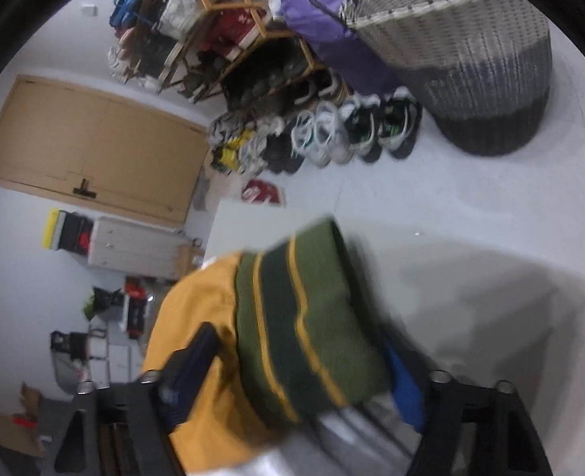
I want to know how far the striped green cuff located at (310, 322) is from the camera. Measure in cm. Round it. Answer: around 9cm
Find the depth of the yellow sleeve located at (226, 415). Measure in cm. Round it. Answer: around 9cm
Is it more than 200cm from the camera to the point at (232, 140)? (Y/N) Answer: N
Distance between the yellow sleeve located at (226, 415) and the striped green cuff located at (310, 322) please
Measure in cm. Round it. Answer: around 7cm
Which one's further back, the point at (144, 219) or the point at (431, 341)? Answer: the point at (144, 219)
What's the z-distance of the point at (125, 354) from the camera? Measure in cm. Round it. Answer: around 124cm
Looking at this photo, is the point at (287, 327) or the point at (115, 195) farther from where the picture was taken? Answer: the point at (115, 195)
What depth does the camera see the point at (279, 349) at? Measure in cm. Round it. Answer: around 10cm
